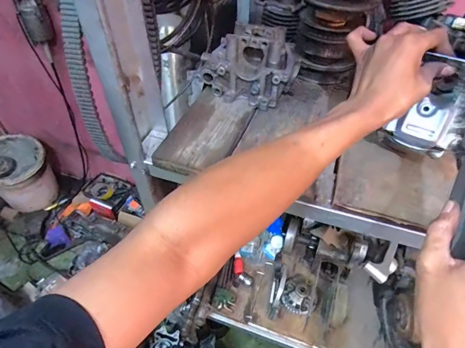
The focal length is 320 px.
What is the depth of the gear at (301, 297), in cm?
91.4
